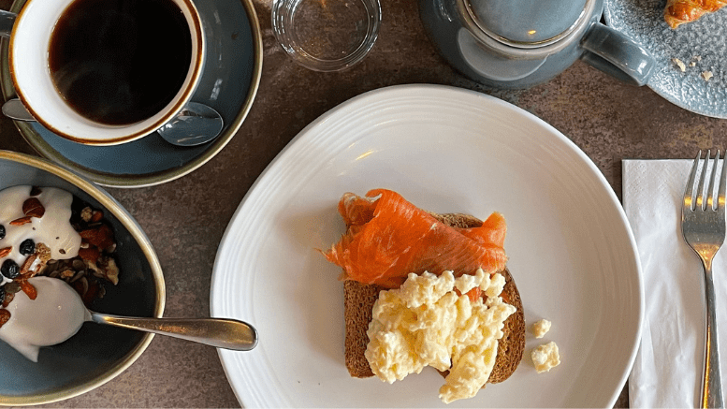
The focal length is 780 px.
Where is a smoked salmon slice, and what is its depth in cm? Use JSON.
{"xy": [410, 241], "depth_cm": 49.2}
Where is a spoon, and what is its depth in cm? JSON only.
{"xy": [73, 314], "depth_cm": 49.7}
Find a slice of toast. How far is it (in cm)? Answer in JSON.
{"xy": [370, 294], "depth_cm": 50.9}
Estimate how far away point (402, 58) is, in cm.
52.9
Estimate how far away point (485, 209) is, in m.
0.522
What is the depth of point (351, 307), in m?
0.508
